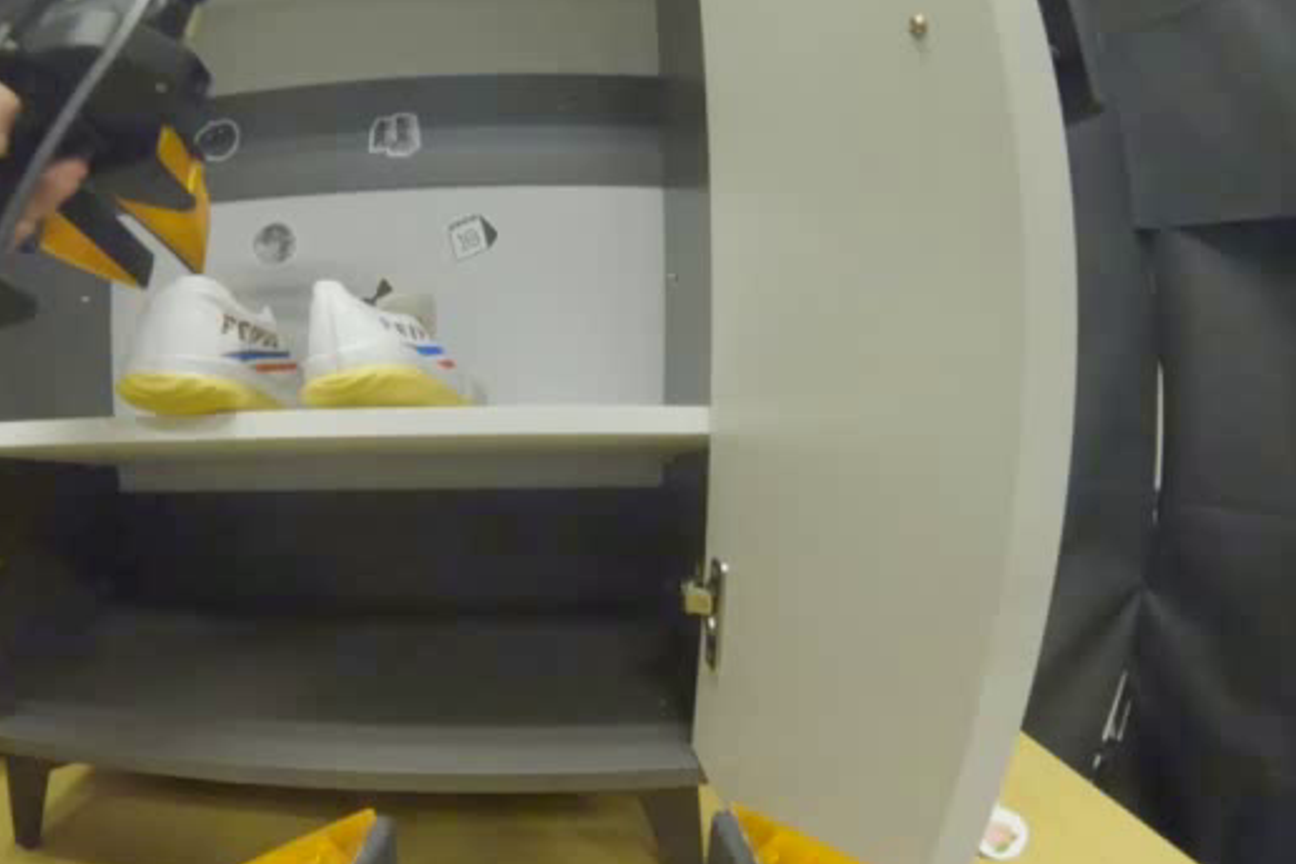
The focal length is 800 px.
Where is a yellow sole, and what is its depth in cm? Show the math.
Pixel: (388, 385)
Edge pixels: (307, 385), (448, 385)
Span in the image = 448 - 307 = 141 px
Real span ≈ 7.6 cm
Depth = focal length · real span / span in the image = 800 · 7.6 / 141 = 43.1 cm
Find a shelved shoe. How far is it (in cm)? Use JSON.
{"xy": [207, 365], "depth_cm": 37.9}
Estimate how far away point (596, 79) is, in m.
0.596
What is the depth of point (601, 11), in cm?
58.0
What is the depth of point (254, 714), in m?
0.448
